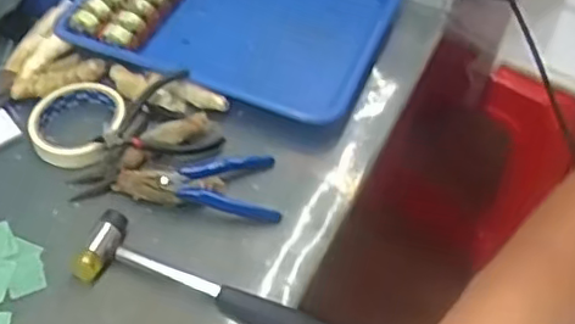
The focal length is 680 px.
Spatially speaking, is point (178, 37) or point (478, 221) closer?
point (178, 37)

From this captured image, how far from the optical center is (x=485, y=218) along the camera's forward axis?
1.298m

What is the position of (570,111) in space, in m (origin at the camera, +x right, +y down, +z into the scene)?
(0.433, -0.082, 1.117)

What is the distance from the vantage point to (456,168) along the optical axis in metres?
1.245

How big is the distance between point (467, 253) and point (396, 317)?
0.177 meters

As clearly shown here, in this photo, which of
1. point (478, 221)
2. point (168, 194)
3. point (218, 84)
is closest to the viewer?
point (168, 194)

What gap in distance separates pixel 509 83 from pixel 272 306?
73.1 cm

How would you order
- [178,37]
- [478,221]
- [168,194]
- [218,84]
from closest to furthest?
[168,194]
[218,84]
[178,37]
[478,221]

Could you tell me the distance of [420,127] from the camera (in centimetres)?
119.0

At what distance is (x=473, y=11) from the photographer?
1.142 meters

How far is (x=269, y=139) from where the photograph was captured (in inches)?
26.81

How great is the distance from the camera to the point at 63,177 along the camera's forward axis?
2.034ft

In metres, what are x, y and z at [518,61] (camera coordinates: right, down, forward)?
(0.361, -0.162, 1.124)

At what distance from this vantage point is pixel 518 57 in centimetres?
112.0

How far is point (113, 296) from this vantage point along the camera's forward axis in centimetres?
56.2

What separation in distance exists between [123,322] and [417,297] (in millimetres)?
885

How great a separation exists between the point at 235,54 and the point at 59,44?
0.191 meters

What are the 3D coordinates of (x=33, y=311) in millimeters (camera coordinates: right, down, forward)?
(-204, 120, 542)

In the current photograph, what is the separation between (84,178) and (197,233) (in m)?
0.119

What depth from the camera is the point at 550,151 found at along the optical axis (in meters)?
1.230

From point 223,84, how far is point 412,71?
0.200 metres

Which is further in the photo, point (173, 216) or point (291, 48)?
point (291, 48)

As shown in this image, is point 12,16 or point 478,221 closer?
point 12,16
